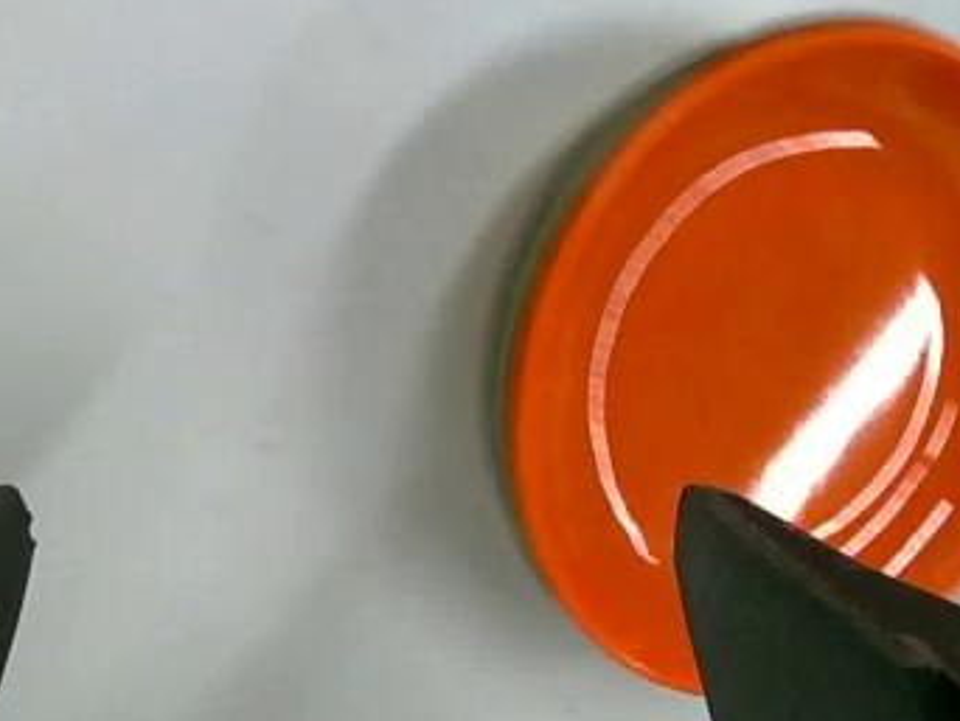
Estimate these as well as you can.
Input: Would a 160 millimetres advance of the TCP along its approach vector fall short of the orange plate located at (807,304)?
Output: no
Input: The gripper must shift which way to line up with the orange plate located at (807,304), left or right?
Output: right
